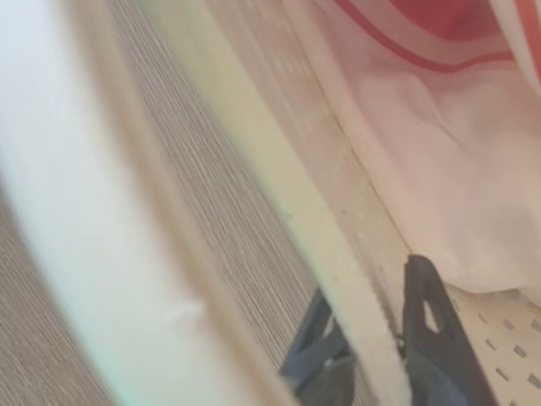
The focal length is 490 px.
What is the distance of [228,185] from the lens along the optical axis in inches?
14.63

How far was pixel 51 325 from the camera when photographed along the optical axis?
413mm

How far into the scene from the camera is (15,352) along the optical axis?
16.61 inches

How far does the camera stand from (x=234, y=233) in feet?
1.24

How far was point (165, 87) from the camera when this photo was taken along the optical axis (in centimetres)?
36.7

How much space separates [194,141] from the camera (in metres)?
0.37

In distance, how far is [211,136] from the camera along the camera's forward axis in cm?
37.0

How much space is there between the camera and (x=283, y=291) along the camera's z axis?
0.38 metres

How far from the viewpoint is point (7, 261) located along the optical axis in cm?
40.9
